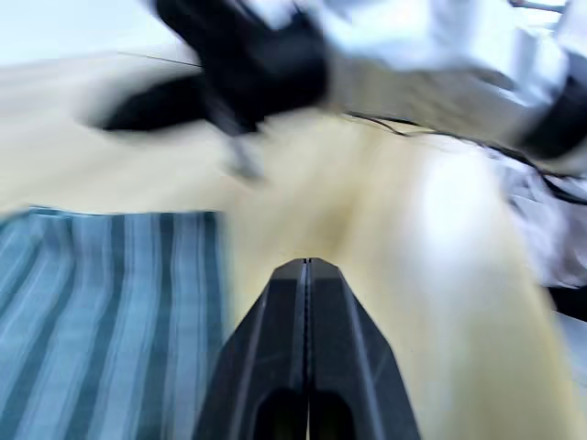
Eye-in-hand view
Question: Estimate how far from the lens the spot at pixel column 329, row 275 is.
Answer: About 7.6 cm

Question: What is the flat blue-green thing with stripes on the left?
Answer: A striped cloth

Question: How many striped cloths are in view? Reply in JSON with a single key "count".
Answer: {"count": 1}

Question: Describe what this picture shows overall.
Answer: A pale wooden surface fills much of the view, with a piece of fabric lying on its left side and a dark gripper pointing in from the bottom. Across the top is a blurred white and black robot arm, and some dark cables run off to the right.

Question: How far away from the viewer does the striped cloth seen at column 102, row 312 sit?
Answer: About 18.4 cm

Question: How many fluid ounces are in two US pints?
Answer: 32 fluid ounces

